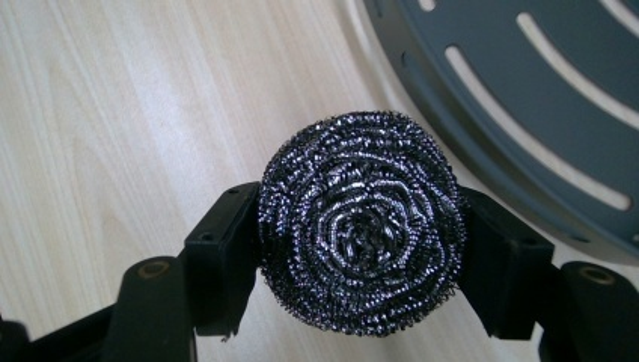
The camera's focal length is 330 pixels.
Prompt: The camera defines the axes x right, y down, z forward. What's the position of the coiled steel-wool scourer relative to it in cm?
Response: (0.9, 1.1, 6.8)

